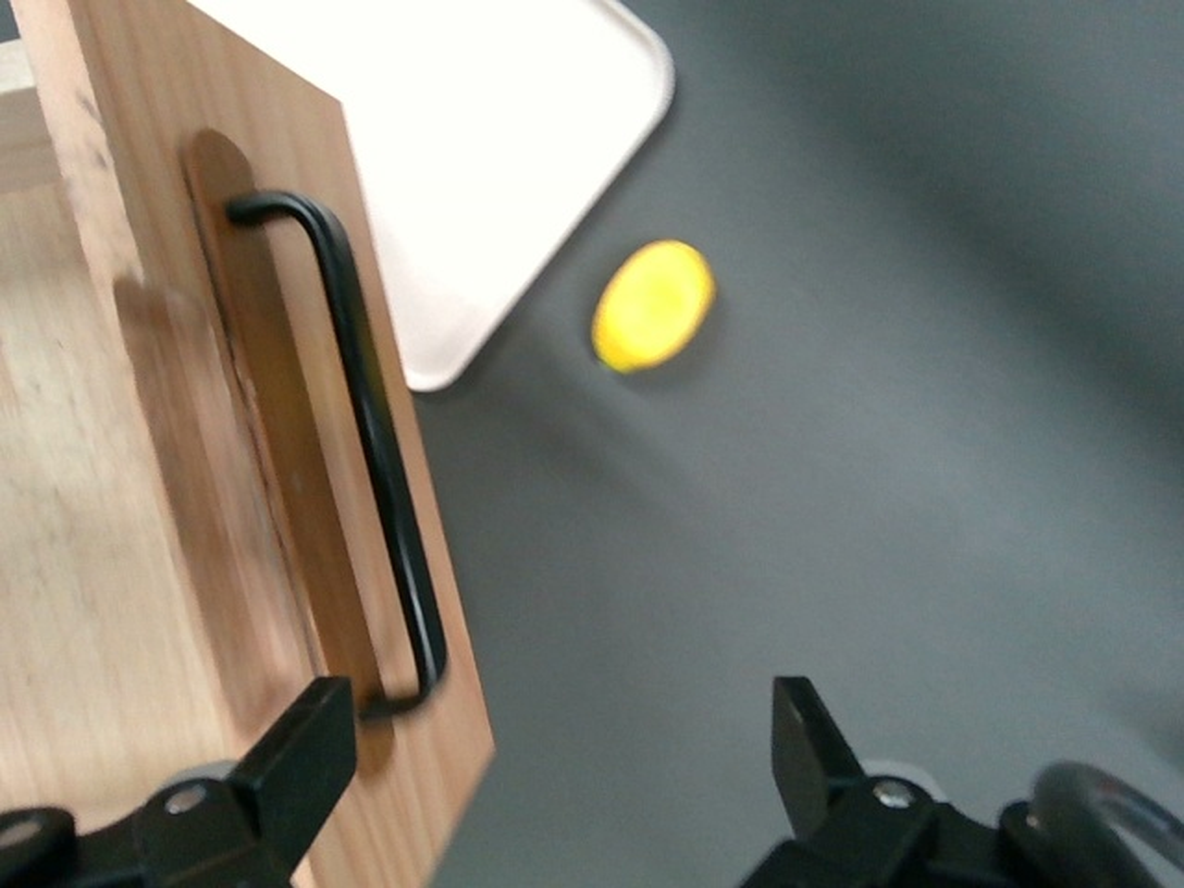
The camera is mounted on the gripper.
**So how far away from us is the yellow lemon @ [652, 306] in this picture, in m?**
0.42m

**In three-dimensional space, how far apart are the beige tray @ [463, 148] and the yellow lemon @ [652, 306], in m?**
0.16m

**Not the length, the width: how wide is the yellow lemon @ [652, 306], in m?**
0.06m

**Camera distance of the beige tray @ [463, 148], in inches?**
18in

